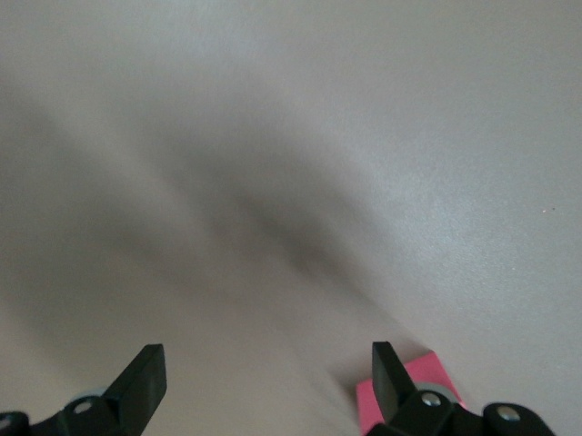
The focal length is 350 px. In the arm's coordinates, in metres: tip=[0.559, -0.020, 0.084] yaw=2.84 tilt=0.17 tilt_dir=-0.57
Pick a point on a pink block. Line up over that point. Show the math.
Pink block: pixel (425, 370)
Going straight down, the gripper lands at: (297, 294)
Gap right in the image ≈ 0.085 m
Gap up in the image ≈ -0.042 m
Image right, in the arm's axes = (cos(yaw), sin(yaw)) = (cos(2.84), sin(2.84)) = (-0.955, 0.297)
Image up, in the arm's axes = (-sin(yaw), cos(yaw)) = (-0.297, -0.955)
Move = gap right * image right + gap up * image up = 0.085 * (-0.955, 0.297) + (-0.042) * (-0.297, -0.955) = (-0.069, 0.065) m
Goal = tip + move = (0.559, -0.020) + (-0.069, 0.065) = (0.490, 0.045) m
Length of the move = sqrt((-0.069)^2 + 0.065^2) = 0.095 m
Lined up before moving (within 0.02 m)? 0.095 >= 0.02, so no
